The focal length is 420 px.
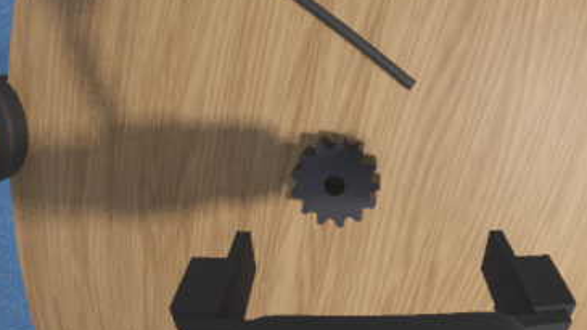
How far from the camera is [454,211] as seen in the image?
0.246 metres

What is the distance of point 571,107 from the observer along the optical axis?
211mm

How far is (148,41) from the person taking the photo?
0.840ft

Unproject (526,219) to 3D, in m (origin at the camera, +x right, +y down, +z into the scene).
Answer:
(0.150, 0.034, 0.237)

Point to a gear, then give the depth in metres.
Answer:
(330, 192), 0.242 metres

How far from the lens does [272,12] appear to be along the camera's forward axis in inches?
9.27

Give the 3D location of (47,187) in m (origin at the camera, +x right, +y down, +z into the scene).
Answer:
(-0.208, 0.016, 0.309)

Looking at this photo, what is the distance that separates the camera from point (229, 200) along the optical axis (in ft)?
0.903

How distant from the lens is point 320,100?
244mm

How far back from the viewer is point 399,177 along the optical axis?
0.247m

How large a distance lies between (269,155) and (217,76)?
0.059 metres

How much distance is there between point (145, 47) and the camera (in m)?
0.258
